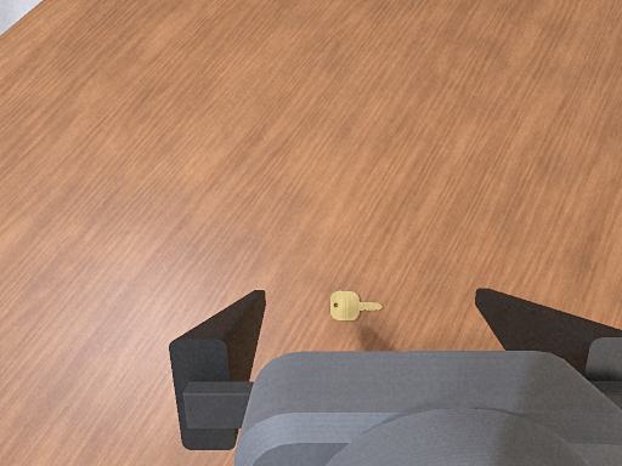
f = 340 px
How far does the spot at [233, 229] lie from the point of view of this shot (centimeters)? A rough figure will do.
Depth: 31cm.

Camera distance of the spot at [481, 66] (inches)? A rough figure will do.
14in or so.

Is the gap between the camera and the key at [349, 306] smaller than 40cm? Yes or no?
yes

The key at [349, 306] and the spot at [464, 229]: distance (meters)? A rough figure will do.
That's roughly 0.13m.

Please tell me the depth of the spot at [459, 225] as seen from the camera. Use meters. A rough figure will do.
Somewhere near 0.31m.

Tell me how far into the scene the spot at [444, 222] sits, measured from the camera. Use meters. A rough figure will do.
Roughly 0.31m.

